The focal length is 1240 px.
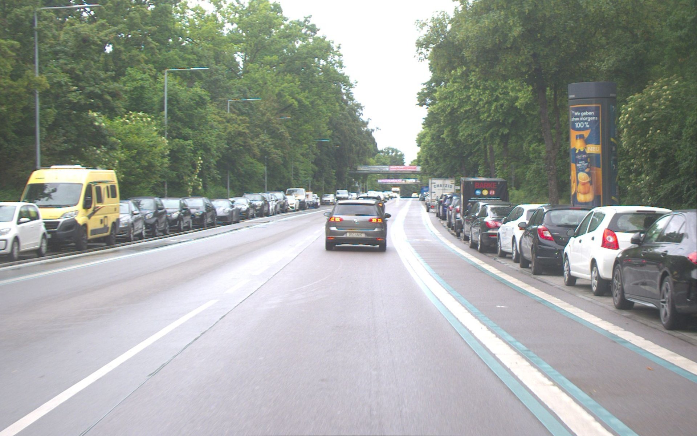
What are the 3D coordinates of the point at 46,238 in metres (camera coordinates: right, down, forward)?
(-7.98, 0.65, 33.11)

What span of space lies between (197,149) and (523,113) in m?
17.9

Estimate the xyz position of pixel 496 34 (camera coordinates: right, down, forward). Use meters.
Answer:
(5.02, -5.94, 41.54)

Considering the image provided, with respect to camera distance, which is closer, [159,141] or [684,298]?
[684,298]

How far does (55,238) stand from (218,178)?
4592cm

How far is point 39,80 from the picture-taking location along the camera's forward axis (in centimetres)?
4277

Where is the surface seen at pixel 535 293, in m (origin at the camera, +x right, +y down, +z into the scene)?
(3.16, 1.32, 20.74)

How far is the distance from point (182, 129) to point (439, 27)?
28.3m

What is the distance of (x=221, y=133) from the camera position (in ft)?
231

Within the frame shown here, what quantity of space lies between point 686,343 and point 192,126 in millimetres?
57503

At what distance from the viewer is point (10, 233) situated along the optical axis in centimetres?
3125

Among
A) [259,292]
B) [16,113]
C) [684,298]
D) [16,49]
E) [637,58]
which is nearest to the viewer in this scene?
[684,298]

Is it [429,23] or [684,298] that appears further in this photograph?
[429,23]

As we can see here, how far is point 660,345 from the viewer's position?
1349cm

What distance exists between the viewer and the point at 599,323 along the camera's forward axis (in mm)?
15801

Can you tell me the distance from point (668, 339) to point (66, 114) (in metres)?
37.4

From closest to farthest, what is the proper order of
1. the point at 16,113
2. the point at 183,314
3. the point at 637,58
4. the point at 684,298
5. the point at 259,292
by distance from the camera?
the point at 684,298, the point at 183,314, the point at 259,292, the point at 16,113, the point at 637,58

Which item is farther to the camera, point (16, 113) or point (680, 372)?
point (16, 113)

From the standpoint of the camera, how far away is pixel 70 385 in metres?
10.3

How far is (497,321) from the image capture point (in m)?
15.7

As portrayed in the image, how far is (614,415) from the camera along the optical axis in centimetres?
899

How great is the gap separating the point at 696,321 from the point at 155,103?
58.8 m

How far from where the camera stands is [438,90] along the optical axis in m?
78.6
